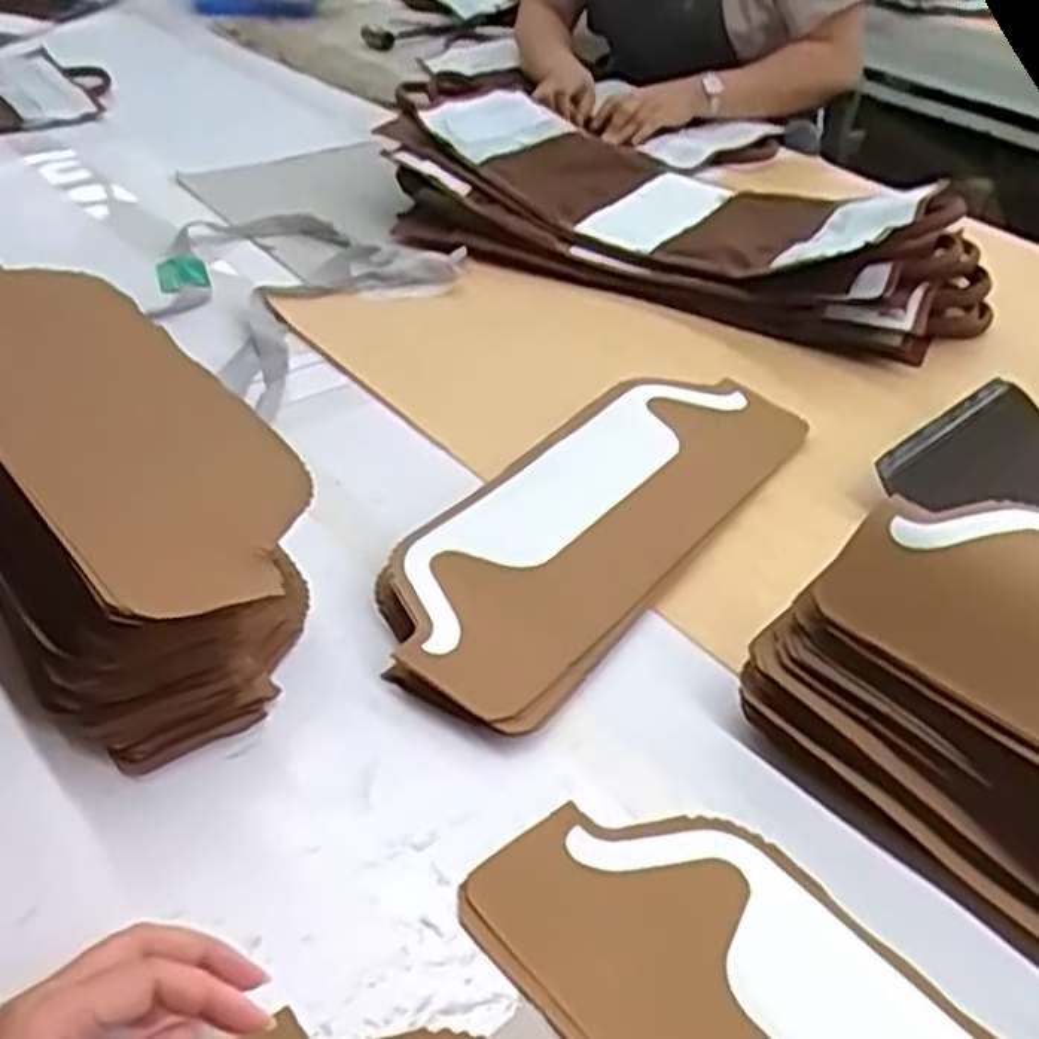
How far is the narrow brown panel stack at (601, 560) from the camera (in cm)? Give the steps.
Edges: (724, 380), (429, 700)
Physical size ≈ 29.5 cm
Size in the image = √((724 - 429)² + (700 - 380)²) = 435 px
Focal length ≈ 1040 px
Distance = focal length · physical size / size in the image = 1040 · 29.5 / 435 = 70.5 cm
